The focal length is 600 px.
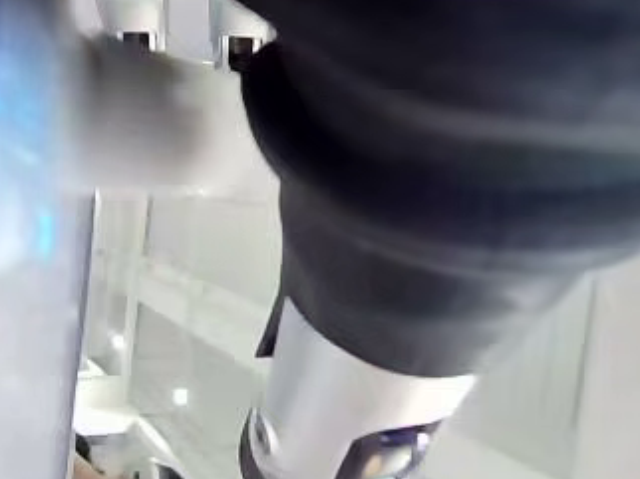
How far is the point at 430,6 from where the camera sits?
0.089 m

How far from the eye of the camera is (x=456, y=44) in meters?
0.091

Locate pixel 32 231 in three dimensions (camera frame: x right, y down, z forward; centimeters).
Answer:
(-5.9, -0.1, 11.8)

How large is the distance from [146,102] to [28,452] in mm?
353

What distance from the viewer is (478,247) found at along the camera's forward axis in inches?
4.49

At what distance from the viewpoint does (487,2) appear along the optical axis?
3.42 inches

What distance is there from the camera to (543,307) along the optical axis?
6.34 inches

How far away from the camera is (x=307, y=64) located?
0.327ft

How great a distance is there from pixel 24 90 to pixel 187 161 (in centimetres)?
7.2

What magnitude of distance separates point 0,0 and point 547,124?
0.085m

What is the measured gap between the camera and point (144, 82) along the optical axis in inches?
5.75

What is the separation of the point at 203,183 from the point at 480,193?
0.099m

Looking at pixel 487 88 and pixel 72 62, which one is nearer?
pixel 487 88

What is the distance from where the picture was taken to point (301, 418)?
0.240 m

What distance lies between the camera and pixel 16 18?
8.9cm

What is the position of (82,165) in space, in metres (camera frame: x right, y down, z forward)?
(-0.058, -0.017, 0.139)

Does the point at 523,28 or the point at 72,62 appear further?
the point at 72,62

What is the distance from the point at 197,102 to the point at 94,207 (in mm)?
288

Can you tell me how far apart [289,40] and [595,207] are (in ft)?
0.194

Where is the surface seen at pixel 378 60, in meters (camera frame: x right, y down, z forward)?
(0.009, -0.028, 0.097)
